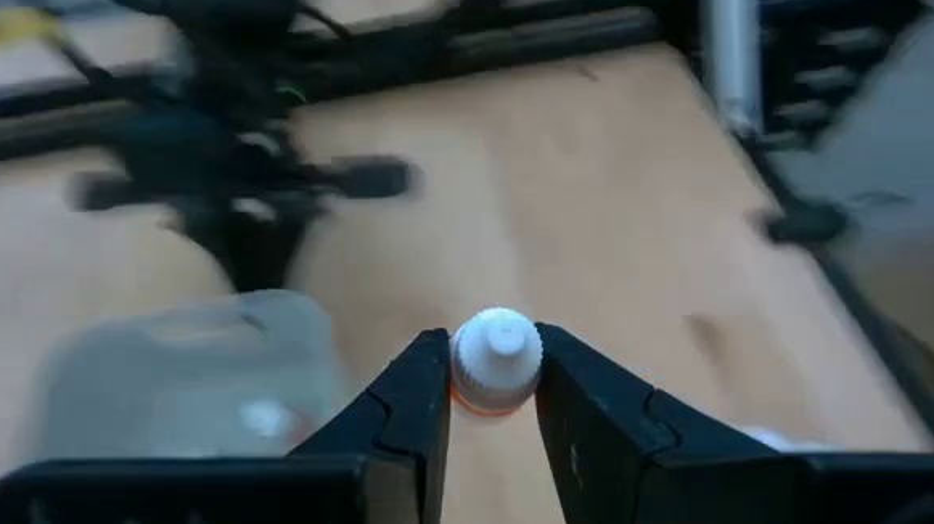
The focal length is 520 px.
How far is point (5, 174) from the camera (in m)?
0.415
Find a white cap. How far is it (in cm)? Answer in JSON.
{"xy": [494, 352], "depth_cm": 8.8}
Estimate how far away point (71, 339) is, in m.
0.335
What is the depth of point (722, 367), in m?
0.294
